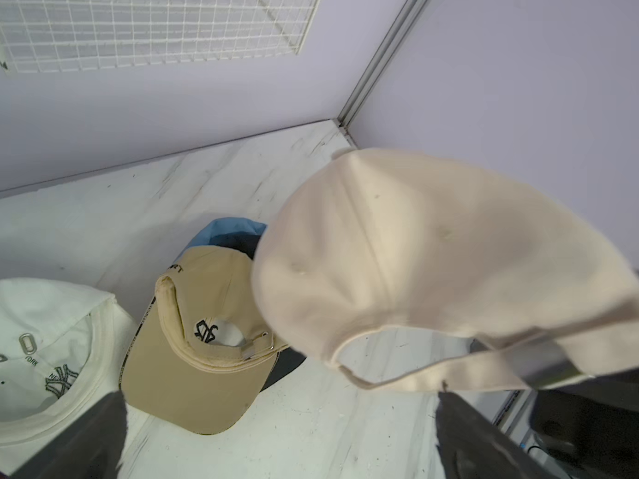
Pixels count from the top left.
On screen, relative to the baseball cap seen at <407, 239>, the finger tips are lower.
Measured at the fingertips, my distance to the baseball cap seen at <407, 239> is 100 millimeters.
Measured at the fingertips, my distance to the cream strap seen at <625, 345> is 134 millimeters.
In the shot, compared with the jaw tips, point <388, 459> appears lower.
